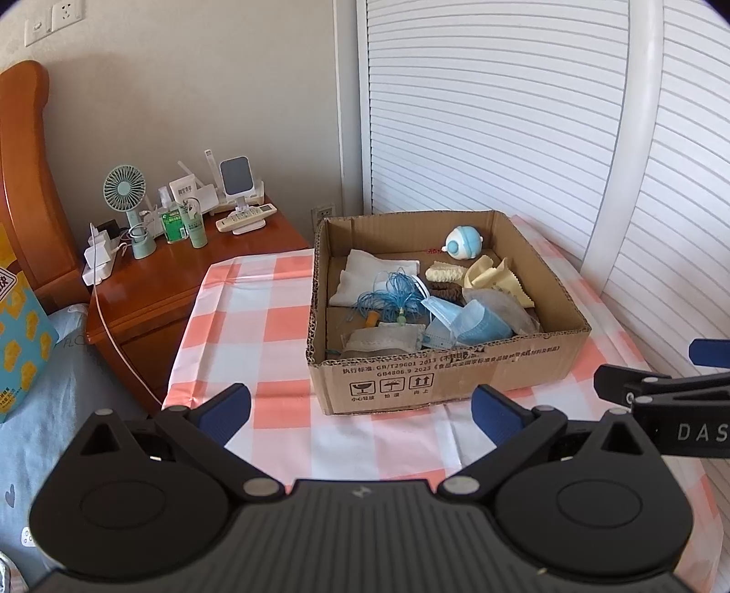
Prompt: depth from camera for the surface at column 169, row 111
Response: 661 millimetres.

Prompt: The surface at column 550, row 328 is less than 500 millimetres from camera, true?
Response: Yes.

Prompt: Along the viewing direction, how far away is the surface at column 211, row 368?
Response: 343 millimetres.

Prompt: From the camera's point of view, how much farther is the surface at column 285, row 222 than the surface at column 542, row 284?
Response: 370 millimetres.

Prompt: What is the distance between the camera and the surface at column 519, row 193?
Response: 559 millimetres.

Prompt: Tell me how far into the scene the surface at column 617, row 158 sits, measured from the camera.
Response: 327 millimetres.

